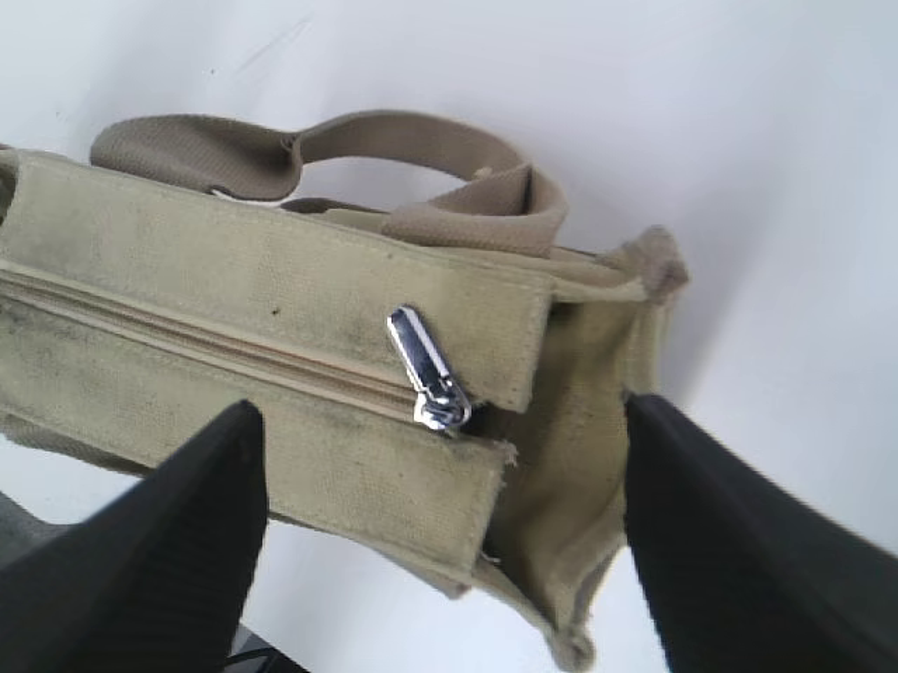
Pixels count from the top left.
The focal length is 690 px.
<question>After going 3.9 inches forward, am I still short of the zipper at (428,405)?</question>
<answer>no</answer>
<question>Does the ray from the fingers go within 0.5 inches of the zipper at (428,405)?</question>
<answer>no</answer>
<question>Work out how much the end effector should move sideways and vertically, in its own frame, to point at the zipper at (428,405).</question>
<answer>left: 0.1 inches; down: 1.3 inches</answer>
